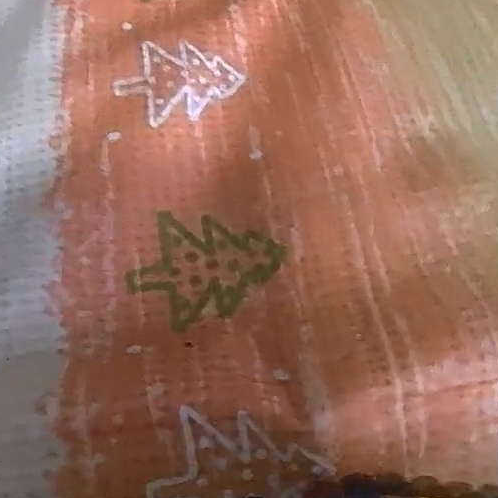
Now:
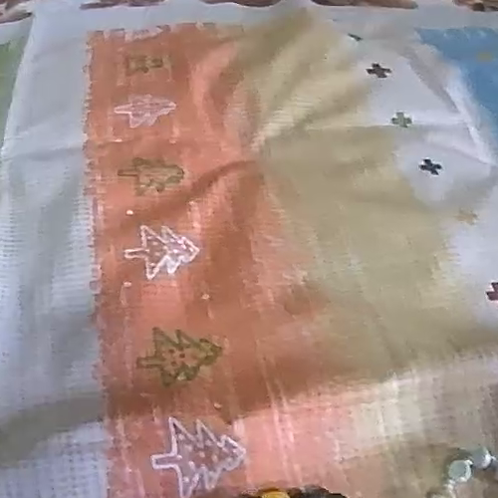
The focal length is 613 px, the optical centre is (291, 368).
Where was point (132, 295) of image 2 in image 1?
[122, 154]
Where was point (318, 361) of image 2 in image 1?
[474, 280]
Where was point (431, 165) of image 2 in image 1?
out of view
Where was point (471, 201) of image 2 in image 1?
out of view
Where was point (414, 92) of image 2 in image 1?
out of view
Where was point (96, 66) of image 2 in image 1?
out of view
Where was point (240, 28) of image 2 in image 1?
out of view
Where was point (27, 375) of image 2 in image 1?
out of view
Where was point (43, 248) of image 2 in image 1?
out of view
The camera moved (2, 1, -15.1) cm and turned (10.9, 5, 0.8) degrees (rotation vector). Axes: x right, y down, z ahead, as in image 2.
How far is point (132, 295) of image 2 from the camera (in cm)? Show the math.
Same point in image 1: (122, 154)
Lens distortion: too large to triangulate
Depth ≈ 32.4 cm
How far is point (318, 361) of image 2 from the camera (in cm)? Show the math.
Same point in image 1: (474, 280)
Lens distortion: too large to triangulate
Depth ≈ 30.9 cm
